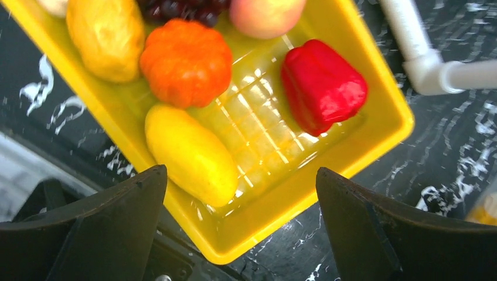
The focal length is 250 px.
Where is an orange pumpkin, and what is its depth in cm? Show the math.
Position in the image: (187, 57)
Opposite edges: (144, 50), (230, 79)
Size in the image = sqrt((230 - 144)^2 + (79 - 50)^2) = 91 px
True size ≈ 7.7 cm
Depth = focal length * true size / size in the image = 250 * 7.7 / 91 = 21.2 cm
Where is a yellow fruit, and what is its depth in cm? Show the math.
Position in the image: (187, 148)
Opposite edges: (146, 120), (235, 190)
Size in the image = sqrt((235 - 146)^2 + (190 - 120)^2) = 113 px
True size ≈ 10.7 cm
Depth = focal length * true size / size in the image = 250 * 10.7 / 113 = 23.7 cm
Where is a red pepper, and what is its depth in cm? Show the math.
Position in the image: (325, 86)
Opposite edges: (300, 47), (341, 120)
Size in the image = sqrt((341 - 300)^2 + (120 - 47)^2) = 84 px
True size ≈ 8.0 cm
Depth = focal length * true size / size in the image = 250 * 8.0 / 84 = 23.8 cm
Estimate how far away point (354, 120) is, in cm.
30.2
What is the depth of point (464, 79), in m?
0.24
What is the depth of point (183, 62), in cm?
21.0
